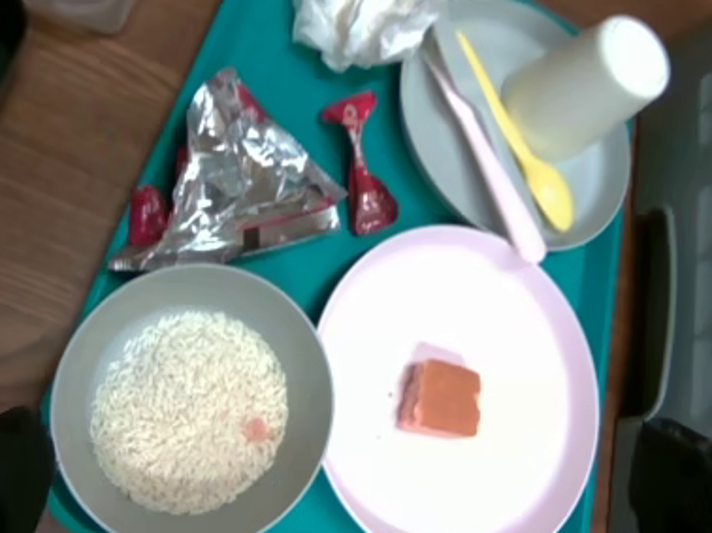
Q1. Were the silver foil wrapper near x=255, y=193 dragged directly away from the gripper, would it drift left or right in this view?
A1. Left.

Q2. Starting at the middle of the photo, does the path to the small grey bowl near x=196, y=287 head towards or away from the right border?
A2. Away from.

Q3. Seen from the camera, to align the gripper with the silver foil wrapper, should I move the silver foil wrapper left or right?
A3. Right.

